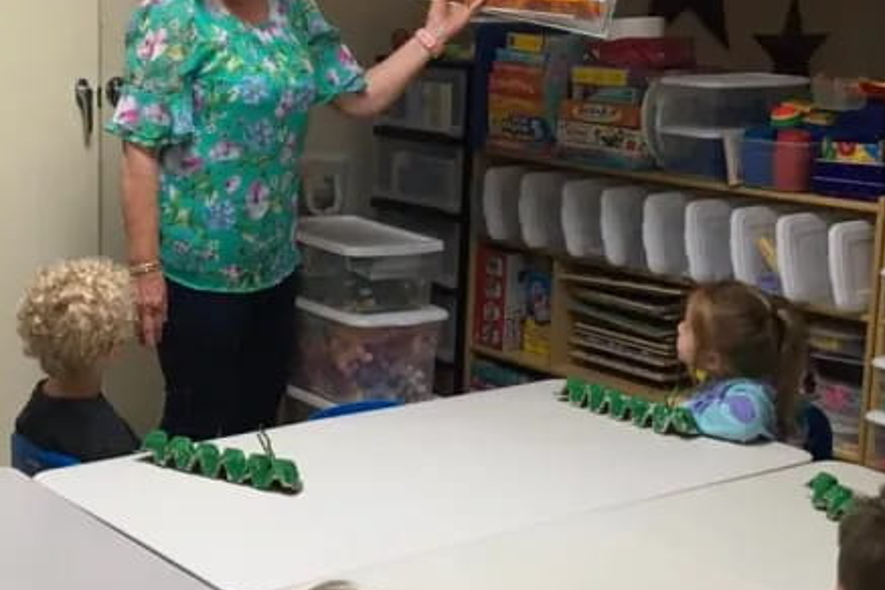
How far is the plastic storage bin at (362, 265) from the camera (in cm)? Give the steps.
Edges: (298, 236), (441, 269)
Actual size ≈ 37.1 cm
Size in pixels = √((441 - 298)² + (269 - 236)²) = 147 px
Focal length ≈ 1600 px
Depth = focal length · actual size / size in pixels = 1600 · 37.1 / 147 = 403.8 cm
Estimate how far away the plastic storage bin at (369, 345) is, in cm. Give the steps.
Edges: (296, 351), (439, 351)
Actual size ≈ 35.6 cm
Size in pixels = 439 - 296 = 143 px
Depth = focal length · actual size / size in pixels = 1600 · 35.6 / 143 = 398.3 cm
